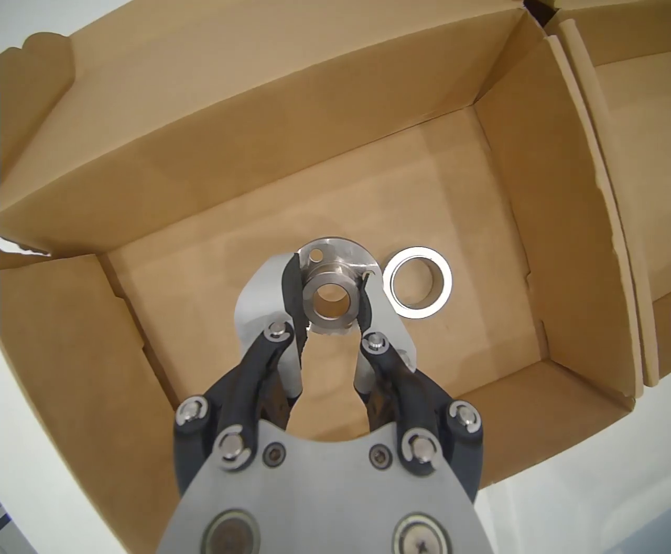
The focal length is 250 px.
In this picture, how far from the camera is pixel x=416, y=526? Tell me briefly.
47 mm.
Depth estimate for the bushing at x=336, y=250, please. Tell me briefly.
129 mm or so.
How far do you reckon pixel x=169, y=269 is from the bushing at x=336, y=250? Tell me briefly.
Estimated: 127 mm.
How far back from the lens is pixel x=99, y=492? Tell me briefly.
Roughly 126 mm from the viewpoint.
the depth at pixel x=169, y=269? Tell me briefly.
Maybe 177 mm.
